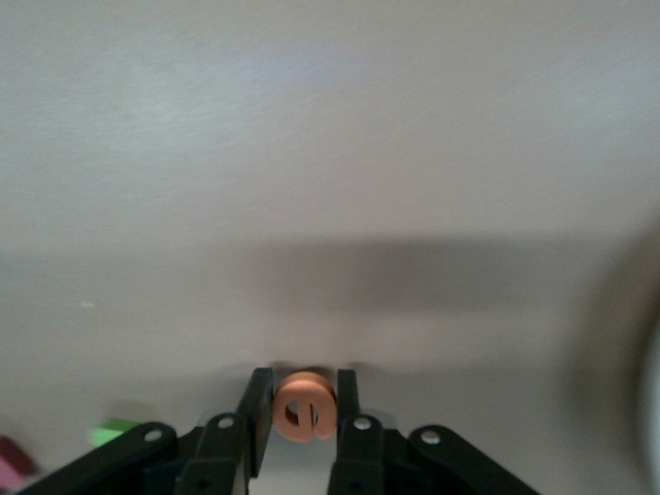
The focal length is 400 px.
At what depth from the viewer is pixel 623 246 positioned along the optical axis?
165mm

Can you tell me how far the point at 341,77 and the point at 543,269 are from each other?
114 millimetres

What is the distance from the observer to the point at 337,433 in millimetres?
123

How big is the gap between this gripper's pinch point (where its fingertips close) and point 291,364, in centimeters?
1.4

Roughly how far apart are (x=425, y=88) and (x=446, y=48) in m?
0.017

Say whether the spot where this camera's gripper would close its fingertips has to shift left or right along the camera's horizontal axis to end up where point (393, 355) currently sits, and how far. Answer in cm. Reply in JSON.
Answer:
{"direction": "right", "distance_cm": 3.7}

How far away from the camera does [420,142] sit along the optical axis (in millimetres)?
158

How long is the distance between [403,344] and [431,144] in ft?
0.274

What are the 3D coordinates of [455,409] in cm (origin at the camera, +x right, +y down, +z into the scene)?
(5.4, 7.1, 17.5)

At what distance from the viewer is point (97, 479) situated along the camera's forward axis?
94mm

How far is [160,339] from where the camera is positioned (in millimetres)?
168

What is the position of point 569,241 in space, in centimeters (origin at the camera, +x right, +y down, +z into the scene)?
(9.8, -0.3, 16.5)

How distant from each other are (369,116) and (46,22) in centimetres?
12.7

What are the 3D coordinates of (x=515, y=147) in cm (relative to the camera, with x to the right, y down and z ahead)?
(7.3, -4.1, 15.9)

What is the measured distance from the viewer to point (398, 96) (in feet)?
0.510

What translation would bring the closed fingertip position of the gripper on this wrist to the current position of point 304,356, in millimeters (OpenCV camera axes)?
(-1, -14, 6)

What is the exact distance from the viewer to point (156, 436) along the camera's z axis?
0.109 meters

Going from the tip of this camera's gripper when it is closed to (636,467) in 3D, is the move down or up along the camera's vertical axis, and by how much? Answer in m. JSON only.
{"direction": "down", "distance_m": 0.038}

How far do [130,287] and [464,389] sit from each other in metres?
0.149

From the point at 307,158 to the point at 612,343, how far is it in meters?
0.152

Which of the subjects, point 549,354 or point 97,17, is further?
point 549,354

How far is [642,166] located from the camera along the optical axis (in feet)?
0.527

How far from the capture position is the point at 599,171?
0.527ft
